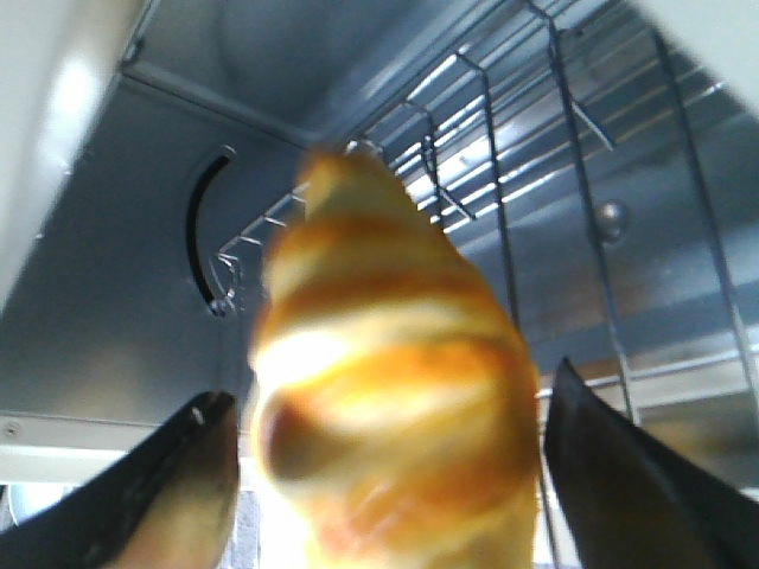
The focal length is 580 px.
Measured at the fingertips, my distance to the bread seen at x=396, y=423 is 3 millimeters.
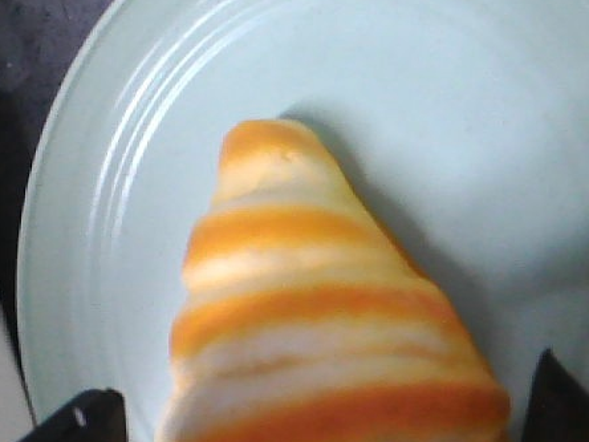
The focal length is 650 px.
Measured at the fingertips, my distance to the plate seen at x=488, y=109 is 89 millimeters.
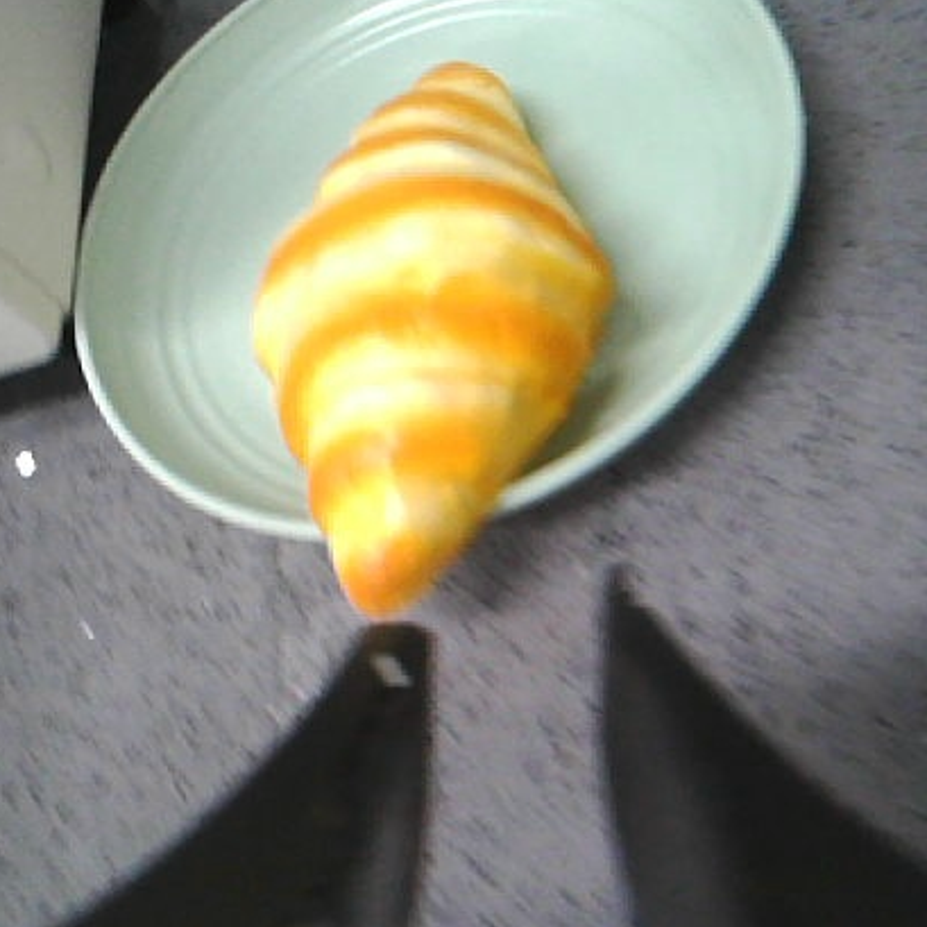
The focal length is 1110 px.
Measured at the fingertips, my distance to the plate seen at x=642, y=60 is 231 millimeters.
